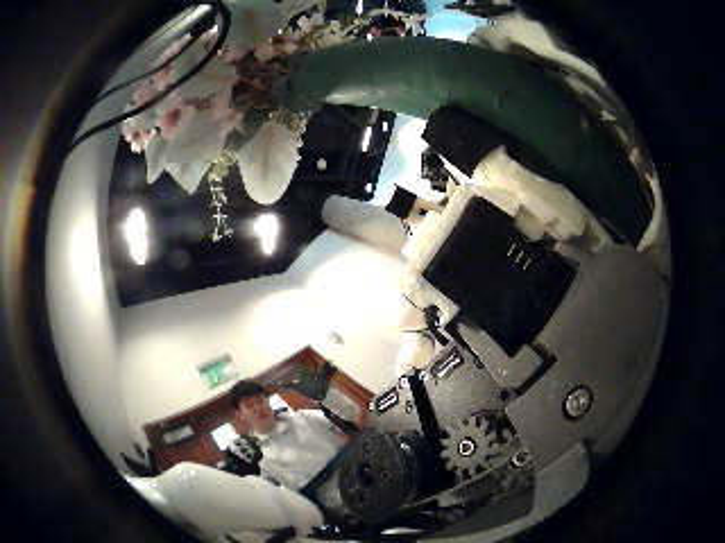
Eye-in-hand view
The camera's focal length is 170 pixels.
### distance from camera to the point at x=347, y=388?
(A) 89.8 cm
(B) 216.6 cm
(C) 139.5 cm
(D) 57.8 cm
(C) 139.5 cm

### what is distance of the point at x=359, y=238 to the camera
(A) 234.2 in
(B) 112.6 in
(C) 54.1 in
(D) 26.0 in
(B) 112.6 in

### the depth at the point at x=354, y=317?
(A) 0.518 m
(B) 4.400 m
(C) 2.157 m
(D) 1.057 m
(C) 2.157 m

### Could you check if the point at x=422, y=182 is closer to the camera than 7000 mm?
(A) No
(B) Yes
(B) Yes

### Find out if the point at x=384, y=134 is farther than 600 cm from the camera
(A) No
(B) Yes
(A) No

